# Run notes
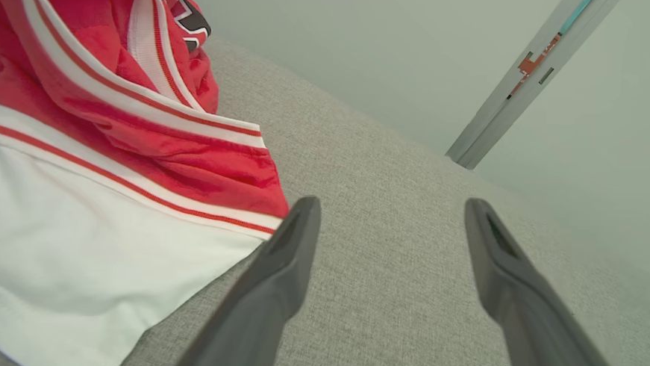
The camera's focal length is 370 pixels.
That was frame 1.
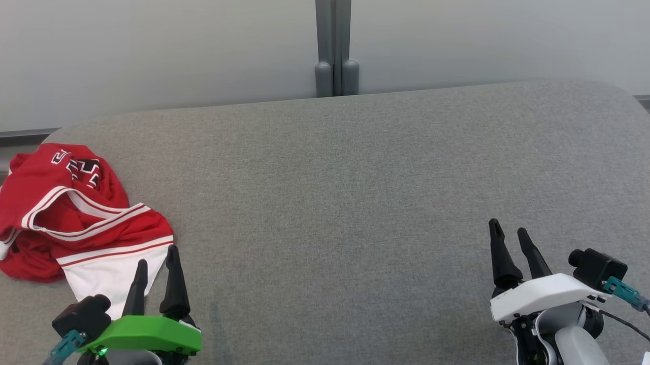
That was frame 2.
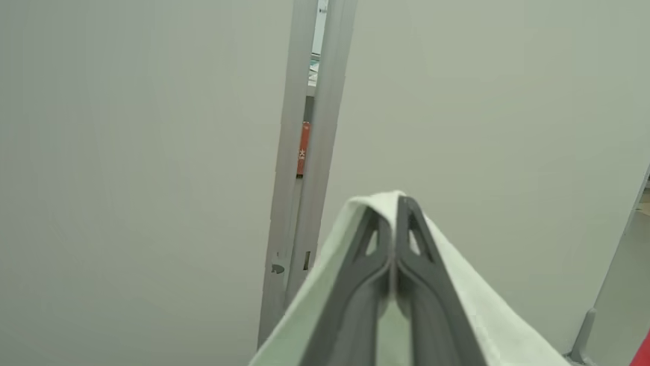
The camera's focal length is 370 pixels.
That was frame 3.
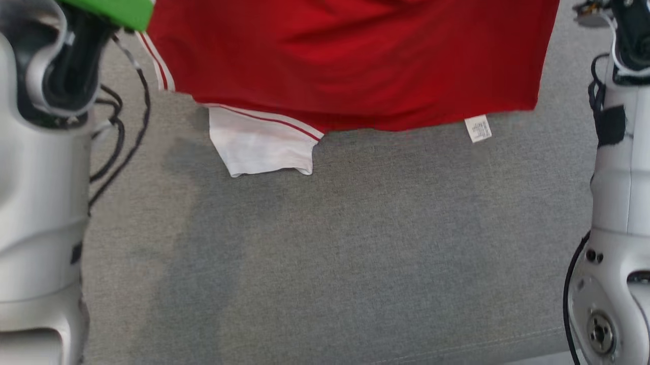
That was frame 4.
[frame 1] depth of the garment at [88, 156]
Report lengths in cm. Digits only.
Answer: 20.5
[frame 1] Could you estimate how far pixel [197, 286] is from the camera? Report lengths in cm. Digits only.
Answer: 20.1
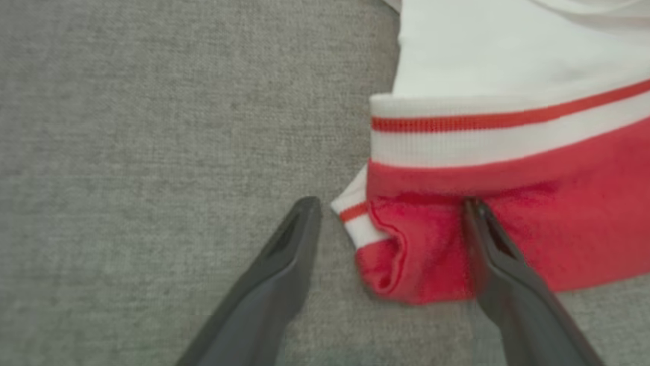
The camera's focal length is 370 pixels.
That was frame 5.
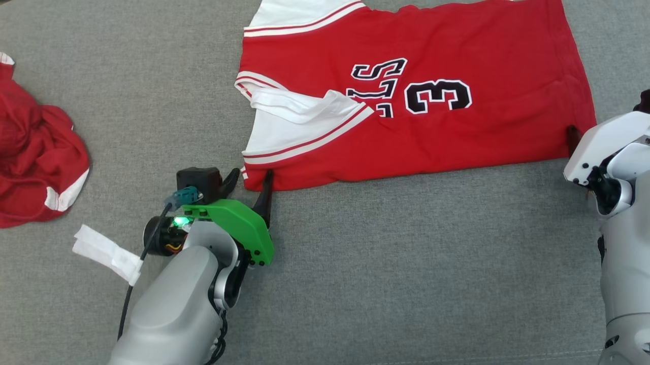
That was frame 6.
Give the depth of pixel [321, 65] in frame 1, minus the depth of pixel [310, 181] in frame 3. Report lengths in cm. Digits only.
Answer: 16.7
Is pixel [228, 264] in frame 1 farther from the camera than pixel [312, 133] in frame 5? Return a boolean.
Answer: True
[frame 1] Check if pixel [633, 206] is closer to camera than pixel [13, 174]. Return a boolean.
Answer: False
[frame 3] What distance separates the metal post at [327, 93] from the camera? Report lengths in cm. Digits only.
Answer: 54.1
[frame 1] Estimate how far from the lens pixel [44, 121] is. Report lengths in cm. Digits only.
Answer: 19.2
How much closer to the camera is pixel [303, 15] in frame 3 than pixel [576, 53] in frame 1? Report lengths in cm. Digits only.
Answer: 10.4
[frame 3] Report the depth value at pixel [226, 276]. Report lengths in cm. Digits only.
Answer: 57.2
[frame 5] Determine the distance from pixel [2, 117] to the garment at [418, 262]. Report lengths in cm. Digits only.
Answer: 11.2
